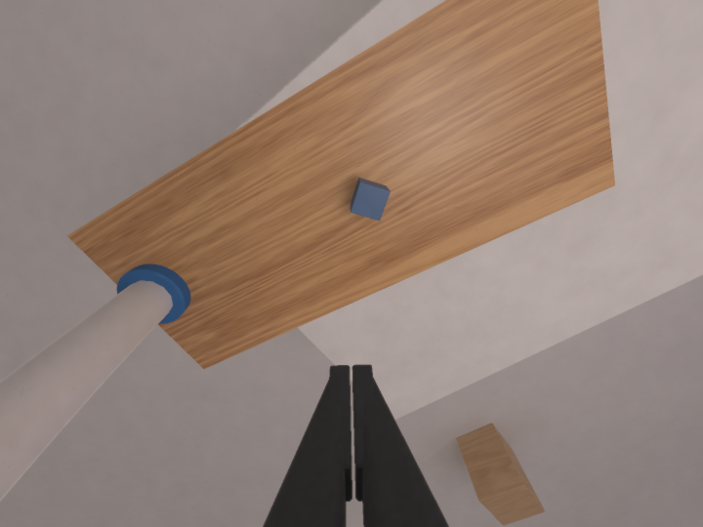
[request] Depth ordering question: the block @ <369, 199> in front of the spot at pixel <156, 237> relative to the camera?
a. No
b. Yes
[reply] b.
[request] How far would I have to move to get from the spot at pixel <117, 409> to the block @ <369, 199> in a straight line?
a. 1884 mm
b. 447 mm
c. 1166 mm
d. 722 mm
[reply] a.
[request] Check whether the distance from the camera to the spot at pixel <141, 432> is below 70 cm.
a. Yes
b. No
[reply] b.
